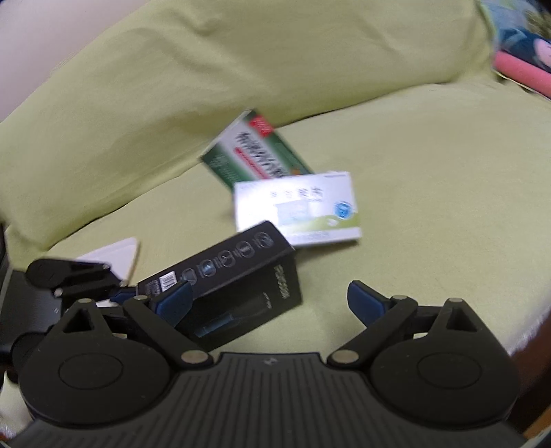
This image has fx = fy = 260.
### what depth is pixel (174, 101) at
50.2cm

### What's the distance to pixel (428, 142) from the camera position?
33.2cm

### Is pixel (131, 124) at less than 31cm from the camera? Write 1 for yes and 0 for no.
0

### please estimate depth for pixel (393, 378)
4.6cm

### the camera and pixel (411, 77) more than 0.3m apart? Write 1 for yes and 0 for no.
1

